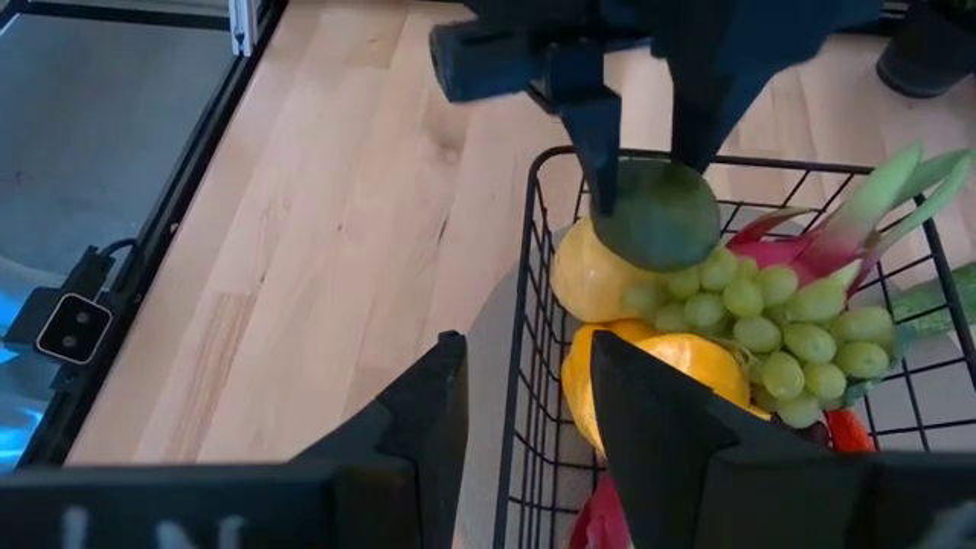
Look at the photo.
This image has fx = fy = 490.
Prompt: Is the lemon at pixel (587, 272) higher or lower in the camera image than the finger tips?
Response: higher

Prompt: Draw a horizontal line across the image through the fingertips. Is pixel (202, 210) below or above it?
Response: above

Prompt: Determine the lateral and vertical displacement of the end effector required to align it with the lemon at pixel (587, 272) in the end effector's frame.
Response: 5.3 cm to the right, 5.0 cm down

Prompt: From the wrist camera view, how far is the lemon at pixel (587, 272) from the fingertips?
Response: 20.0 cm

